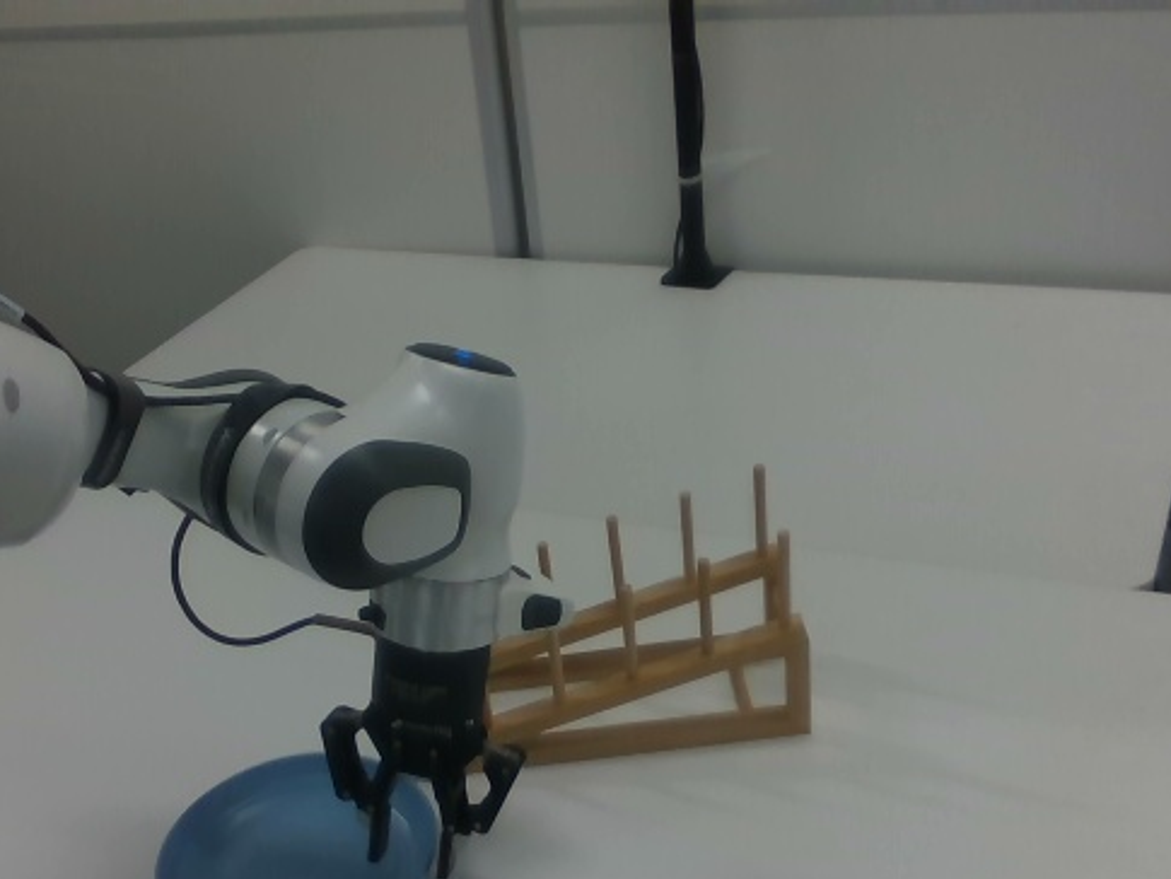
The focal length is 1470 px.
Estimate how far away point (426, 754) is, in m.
0.947
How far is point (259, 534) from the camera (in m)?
0.827
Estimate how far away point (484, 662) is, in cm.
93.0
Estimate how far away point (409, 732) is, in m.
0.955
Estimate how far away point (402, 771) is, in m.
0.967
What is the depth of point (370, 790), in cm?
97.7
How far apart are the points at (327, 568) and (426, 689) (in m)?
0.139
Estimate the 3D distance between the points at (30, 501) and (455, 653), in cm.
34.8
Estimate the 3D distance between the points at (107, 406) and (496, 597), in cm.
26.0
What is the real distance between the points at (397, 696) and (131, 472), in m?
0.219
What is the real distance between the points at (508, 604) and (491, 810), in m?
0.142
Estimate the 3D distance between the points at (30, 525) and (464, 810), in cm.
41.4
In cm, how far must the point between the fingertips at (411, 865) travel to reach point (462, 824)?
5.7
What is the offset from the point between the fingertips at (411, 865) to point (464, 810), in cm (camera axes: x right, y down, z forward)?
3.7, -4.2, -2.4
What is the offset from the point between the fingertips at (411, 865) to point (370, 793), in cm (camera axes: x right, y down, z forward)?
-2.6, -5.3, -2.4
